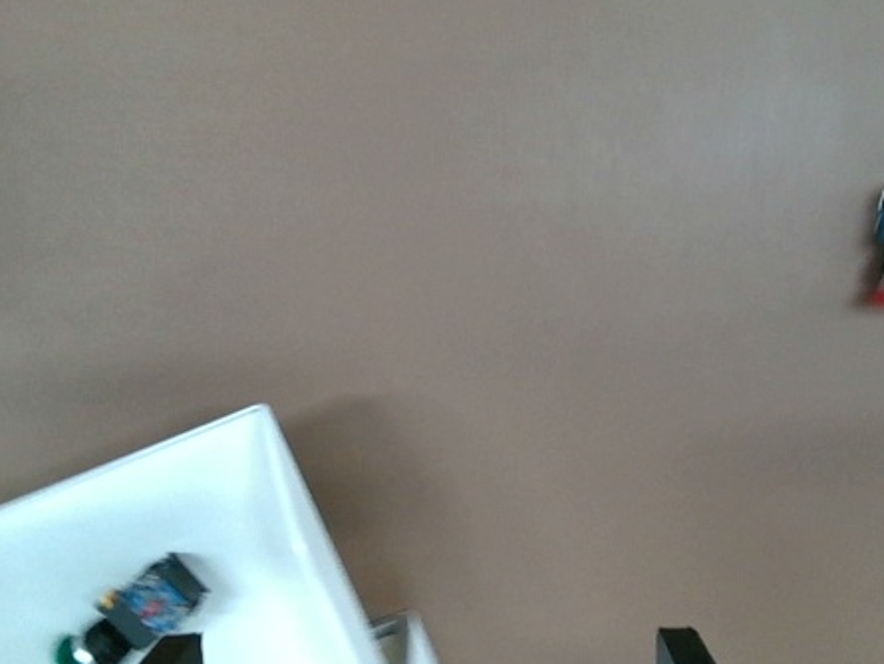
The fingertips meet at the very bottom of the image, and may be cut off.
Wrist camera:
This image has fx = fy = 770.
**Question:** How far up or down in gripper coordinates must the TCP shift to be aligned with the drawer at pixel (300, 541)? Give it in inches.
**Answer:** 2.3 inches down

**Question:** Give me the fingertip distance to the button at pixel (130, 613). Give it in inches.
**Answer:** 12.4 inches

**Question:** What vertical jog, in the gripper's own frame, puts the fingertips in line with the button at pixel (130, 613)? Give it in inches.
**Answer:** 4.1 inches down

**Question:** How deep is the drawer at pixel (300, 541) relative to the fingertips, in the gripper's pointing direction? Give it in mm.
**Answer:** 230 millimetres

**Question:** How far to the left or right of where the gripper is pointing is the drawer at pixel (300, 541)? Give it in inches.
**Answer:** 3.2 inches to the left

